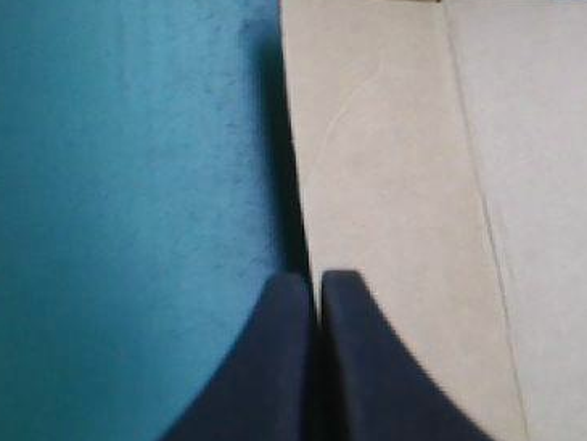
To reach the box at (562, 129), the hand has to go right.
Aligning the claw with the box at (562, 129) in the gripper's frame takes 5 inches right and 3 inches down.
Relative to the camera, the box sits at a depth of 16 inches.
